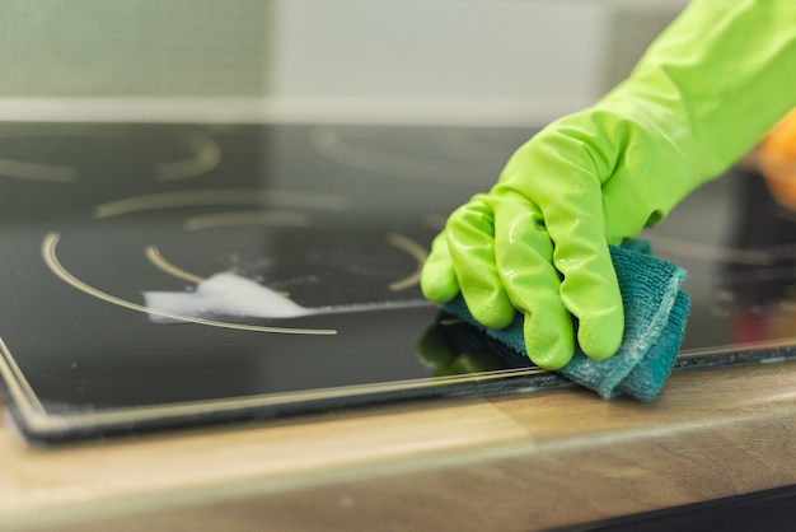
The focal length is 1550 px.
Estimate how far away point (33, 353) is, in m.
0.75
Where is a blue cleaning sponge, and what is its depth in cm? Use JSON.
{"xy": [641, 329], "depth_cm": 75.8}
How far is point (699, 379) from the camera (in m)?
0.79
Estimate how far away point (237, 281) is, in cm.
88.9
